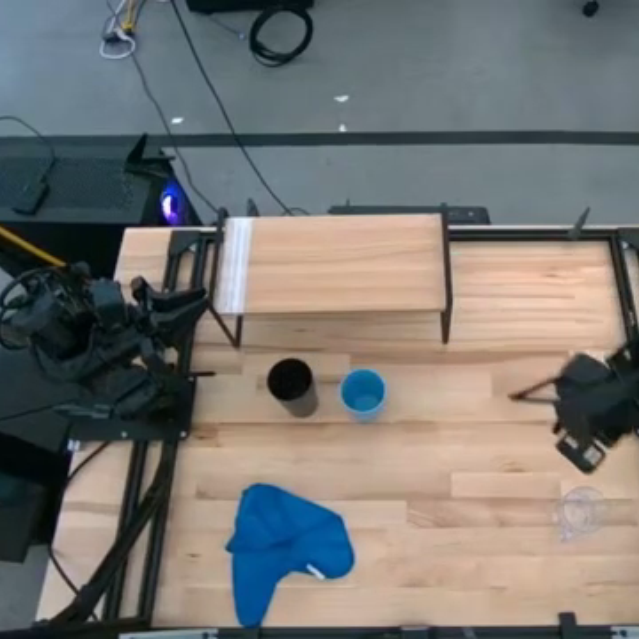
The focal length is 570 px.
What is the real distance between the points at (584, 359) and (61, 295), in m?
0.777
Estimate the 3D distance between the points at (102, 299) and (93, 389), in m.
0.152
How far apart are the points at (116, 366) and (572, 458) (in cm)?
60.6
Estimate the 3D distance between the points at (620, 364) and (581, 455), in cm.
14.6
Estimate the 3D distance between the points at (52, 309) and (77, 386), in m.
0.112
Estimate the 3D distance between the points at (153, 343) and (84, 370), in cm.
12.1
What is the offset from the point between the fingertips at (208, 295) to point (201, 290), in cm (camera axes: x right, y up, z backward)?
-1.1, 0.8, -0.4
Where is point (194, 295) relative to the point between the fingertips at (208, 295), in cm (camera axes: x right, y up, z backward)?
-2.1, 0.0, -0.5
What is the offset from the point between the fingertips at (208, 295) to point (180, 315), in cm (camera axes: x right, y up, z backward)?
-2.7, -2.7, 3.0
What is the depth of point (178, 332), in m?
0.763
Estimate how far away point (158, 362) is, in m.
0.699
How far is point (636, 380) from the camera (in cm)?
60.9
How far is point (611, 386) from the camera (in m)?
0.614
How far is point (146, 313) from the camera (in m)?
0.768
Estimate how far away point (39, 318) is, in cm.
68.7
